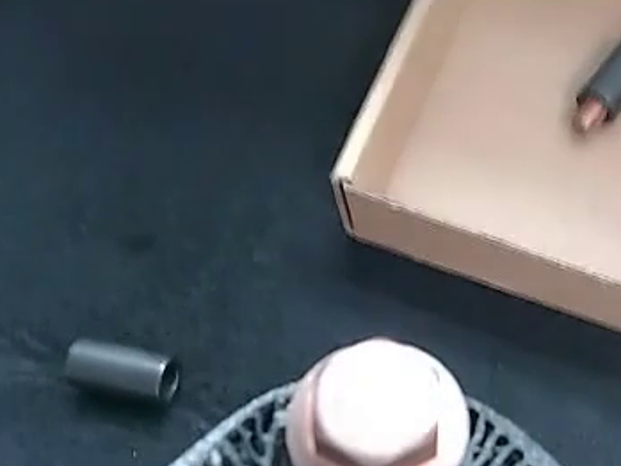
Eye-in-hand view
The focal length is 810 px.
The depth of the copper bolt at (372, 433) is 105 millimeters.
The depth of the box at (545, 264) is 249 millimeters.
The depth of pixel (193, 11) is 358 millimeters.
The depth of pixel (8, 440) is 286 millimeters.
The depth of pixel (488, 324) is 281 millimeters.
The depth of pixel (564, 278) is 253 millimeters.
